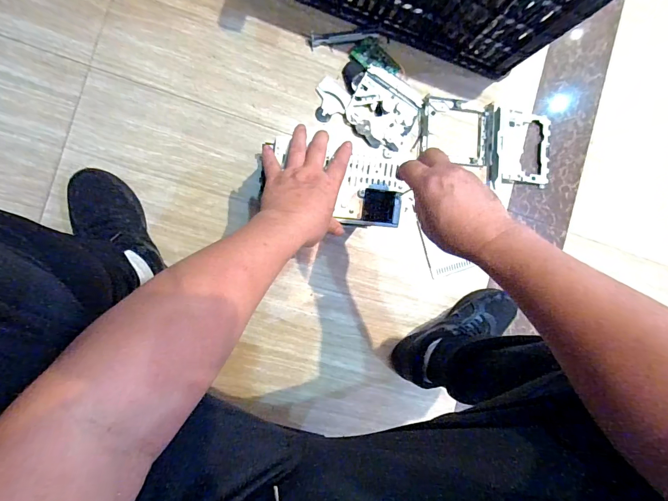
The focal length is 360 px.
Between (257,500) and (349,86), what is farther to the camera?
(349,86)

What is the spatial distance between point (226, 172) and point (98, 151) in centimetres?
21.5

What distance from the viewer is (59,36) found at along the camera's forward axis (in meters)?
0.607

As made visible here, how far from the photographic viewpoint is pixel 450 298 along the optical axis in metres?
0.722

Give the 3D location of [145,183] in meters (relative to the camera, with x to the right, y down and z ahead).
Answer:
(-0.327, -0.116, 0.624)

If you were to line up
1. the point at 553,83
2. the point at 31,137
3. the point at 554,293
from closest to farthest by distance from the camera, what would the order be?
the point at 554,293
the point at 31,137
the point at 553,83

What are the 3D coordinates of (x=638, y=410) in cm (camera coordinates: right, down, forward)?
(19.1, 10.1, 22.6)

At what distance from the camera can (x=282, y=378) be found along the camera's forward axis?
0.656 meters

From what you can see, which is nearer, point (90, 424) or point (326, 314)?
point (90, 424)

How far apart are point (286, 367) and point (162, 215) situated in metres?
0.348

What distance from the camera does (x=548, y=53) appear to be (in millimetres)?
774

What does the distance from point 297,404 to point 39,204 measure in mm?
555

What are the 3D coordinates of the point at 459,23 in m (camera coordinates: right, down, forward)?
(0.219, -0.396, 0.628)

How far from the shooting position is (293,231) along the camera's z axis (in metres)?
0.360

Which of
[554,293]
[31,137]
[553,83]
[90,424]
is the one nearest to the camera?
[90,424]

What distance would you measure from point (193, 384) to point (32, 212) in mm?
555

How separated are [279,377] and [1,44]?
731 millimetres

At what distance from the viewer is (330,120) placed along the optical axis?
2.222 feet

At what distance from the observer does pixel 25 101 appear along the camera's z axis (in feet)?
2.000

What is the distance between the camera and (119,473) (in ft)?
0.618

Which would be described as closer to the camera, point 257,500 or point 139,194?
point 257,500

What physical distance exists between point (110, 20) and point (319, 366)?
71.4 cm

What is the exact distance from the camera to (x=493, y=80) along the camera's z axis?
745 millimetres
